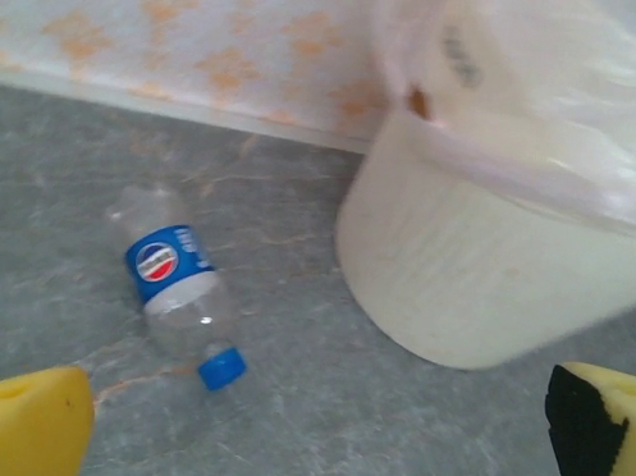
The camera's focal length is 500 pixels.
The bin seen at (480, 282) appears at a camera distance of 33 cm.
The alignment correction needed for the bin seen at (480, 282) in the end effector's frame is 11 cm to the right and 12 cm down.
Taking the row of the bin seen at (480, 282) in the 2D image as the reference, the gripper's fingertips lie below it.
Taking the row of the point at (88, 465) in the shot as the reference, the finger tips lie above it.
